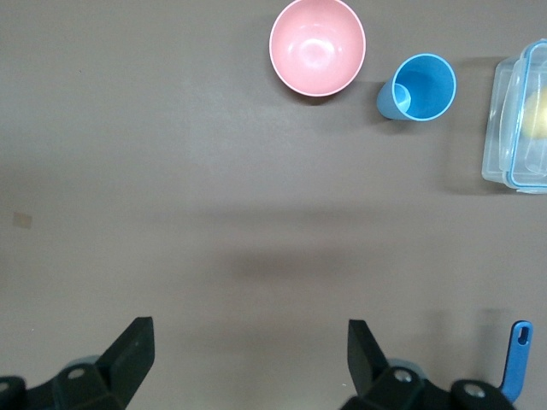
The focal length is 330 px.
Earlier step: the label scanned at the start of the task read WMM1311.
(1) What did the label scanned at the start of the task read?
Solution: The label read WMM1311.
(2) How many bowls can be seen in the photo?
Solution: One bowl
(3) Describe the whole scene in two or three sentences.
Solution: A pink bowl, a blue cup and a clear, blue-tinted container with something yellowish inside sit on a plain greyish surface. Two black gripper fingers reach in from the bottom edge, and a blue handle with a hole in its end shows near the lower right.
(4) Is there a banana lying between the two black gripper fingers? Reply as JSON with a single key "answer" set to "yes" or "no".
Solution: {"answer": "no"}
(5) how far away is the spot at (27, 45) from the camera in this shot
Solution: In this image, the depth of the spot at (27, 45) is roughly 503mm.
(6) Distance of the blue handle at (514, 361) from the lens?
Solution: The blue handle at (514, 361) has a depth from the camera of 503mm.
